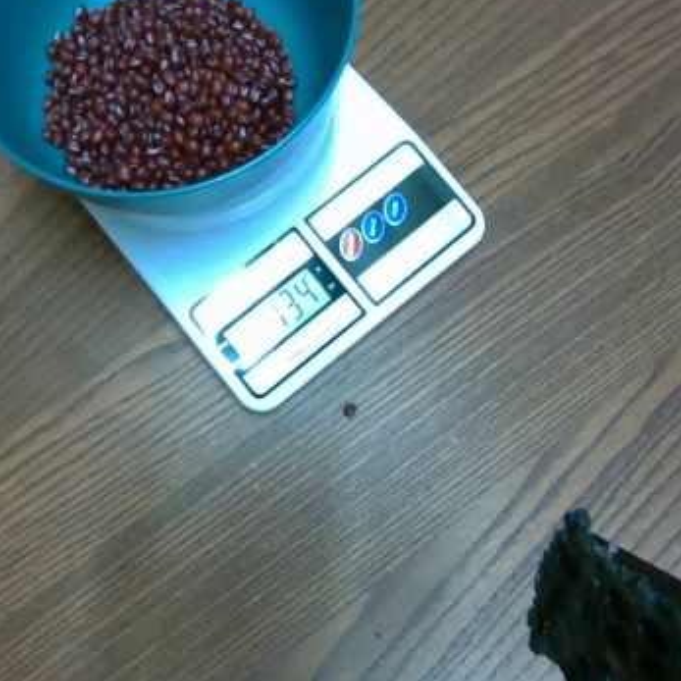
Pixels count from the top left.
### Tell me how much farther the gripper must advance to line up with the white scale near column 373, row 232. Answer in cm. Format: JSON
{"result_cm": 23.2}

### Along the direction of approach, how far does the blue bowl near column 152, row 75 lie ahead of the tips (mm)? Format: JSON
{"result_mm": 248}

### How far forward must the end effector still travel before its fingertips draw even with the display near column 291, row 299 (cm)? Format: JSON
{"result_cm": 21.4}

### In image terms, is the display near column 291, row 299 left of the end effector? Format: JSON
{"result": false}

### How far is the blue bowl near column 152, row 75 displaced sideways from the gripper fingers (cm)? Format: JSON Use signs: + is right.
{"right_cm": -4.5}

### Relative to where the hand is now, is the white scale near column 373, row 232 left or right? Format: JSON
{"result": "right"}

